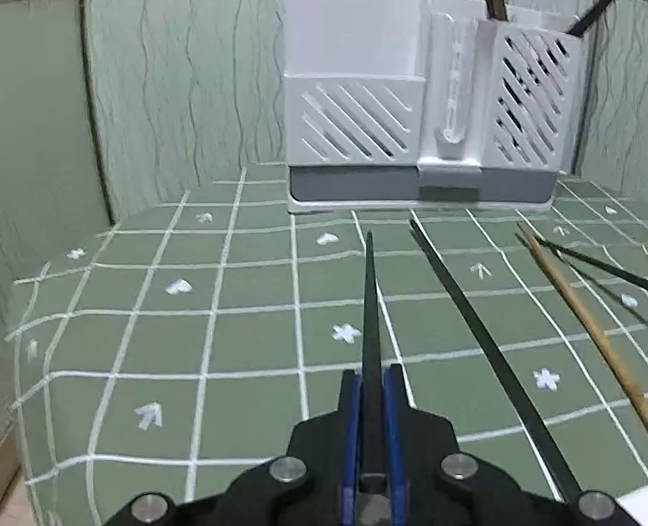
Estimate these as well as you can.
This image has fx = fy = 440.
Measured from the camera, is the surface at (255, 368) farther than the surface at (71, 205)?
no
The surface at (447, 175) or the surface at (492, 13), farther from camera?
The surface at (447, 175) sits farther back.
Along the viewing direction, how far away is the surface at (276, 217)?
35.0 centimeters.
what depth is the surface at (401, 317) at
Estimated at 24.1 centimeters.
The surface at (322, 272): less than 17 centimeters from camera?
no
